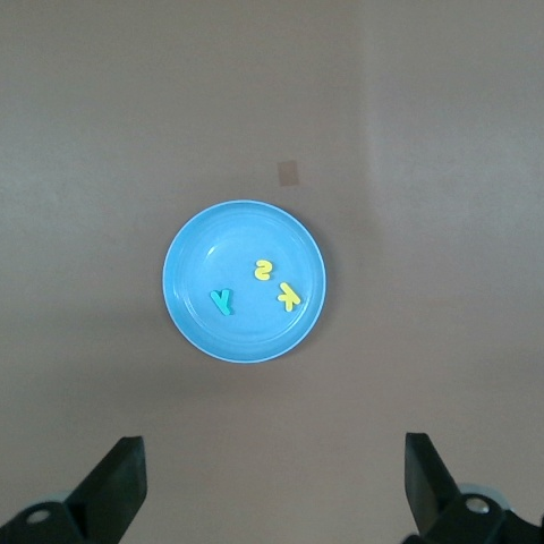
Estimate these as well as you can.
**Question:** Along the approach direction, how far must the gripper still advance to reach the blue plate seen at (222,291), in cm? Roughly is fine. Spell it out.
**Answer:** thirty-nine centimetres

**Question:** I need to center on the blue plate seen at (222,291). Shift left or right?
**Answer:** left

